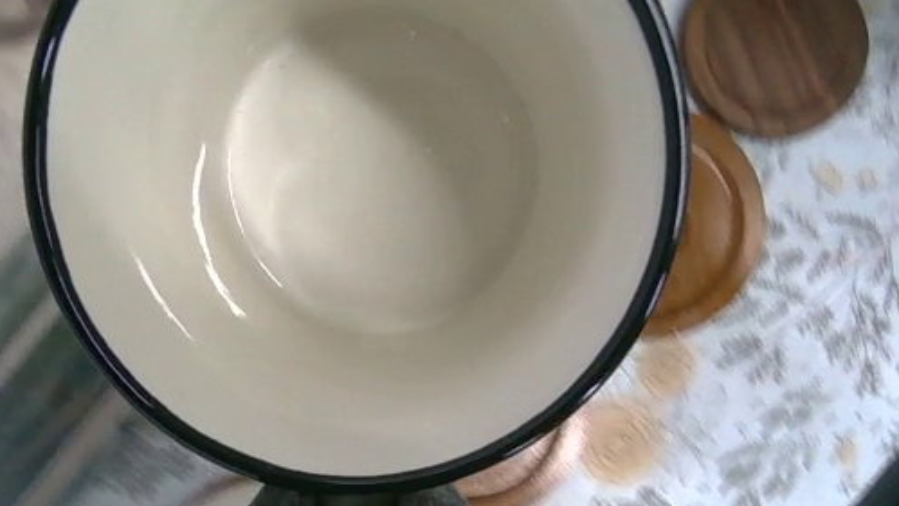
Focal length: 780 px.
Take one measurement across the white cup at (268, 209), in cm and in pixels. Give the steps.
Real span ≈ 8.6 cm
Edges: (31, 209), (681, 209)
Span in pixels = 681 - 31 = 650 px
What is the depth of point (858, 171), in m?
0.368
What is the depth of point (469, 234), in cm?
12.3
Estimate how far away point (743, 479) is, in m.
0.368
